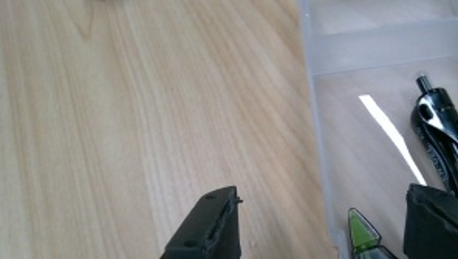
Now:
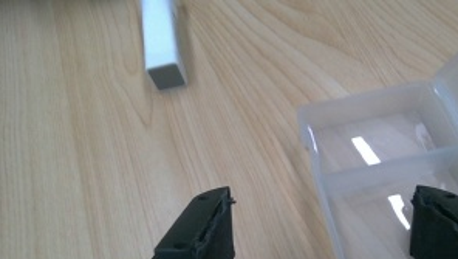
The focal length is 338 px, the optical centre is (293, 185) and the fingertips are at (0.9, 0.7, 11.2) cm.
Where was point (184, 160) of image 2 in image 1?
[127, 71]
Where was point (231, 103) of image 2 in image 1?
[182, 5]
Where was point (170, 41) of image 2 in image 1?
out of view
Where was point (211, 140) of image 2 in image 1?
[157, 48]
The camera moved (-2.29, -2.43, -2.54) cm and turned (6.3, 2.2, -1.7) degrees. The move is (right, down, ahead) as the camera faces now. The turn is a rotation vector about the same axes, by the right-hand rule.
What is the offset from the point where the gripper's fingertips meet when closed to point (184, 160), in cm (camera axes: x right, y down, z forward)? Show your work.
Same point in image 1: (127, 71)
Lens distortion: small
Without the rotation = (127, 71) rotated by (-6.3, -2.2, 1.7) degrees = (119, 104)
Disparity in x = 119 - 184 = -65 px
Pixels from centre = 119 - 293 = -174 px
Depth = (focal length × move right - pixels from centre × move ahead) / disparity = (338 × (-2.29) - (-174) × (-2.54)) / (-65) = (-774.02 - 441.96) / (-65) = -1215.98 / (-65) = 18.7 cm
Right of the camera = (x - centre x) × depth / focal length = (184 - 293) × 18.7 / 338 = -6.0 cm
Down from the camera = (y - centre y) × depth / focal length = (160 - 185) × 18.7 / 338 = -1.4 cm
From the fingertips = (right, down, depth) - fingertips = (-6.0, -1.4, 18.7) - (0.9, 0.7, 11.2) = (-6.9, -2.1, 7.5) cm
Between the fingers? no
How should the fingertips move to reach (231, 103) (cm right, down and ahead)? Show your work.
Same point in image 1: (182, 5)
Lens distortion: small
Without the rotation = (182, 5) rotated by (-6.3, -2.2, 1.7) degrees = (178, 45)
Disparity in y = 45 - 103 = -58 px
Pixels from centre = 45 - 185 = -140 px
Depth = (focal length × move down - pixels from centre × move ahead) / disparity = (338 × (-2.43) - (-140) × (-2.54)) / (-58) = (-821.34 - 355.6) / (-58) = -1176.94 / (-58) = 20.3 cm
Right of the camera = (x - centre x) × depth / focal length = (231 - 293) × 20.3 / 338 = -3.7 cm
Down from the camera = (y - centre y) × depth / focal length = (103 - 185) × 20.3 / 338 = -4.9 cm
From the fingertips = (right, down, depth) - fingertips = (-3.7, -4.9, 20.3) - (0.9, 0.7, 11.2) = (-4.6, -5.6, 9.1) cm
Between the fingers? no
